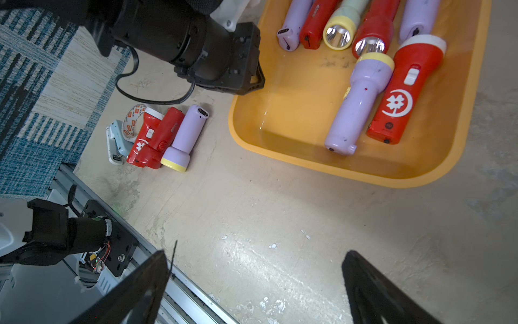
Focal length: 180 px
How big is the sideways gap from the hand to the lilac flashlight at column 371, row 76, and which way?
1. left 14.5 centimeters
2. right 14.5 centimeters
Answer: 2
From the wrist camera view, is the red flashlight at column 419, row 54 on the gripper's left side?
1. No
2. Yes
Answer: 1
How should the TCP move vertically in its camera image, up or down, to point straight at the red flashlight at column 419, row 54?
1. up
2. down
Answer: 1
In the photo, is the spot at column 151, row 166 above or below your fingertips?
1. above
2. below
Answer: 1
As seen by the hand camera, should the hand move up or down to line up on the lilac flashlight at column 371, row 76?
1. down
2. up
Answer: 2
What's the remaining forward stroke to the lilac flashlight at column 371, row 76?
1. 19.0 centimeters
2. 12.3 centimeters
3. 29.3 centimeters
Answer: 1
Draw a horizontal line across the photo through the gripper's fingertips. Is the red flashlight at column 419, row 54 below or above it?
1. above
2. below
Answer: 1
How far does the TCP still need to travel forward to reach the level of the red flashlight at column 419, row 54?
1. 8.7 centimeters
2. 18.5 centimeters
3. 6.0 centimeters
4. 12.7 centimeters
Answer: 2
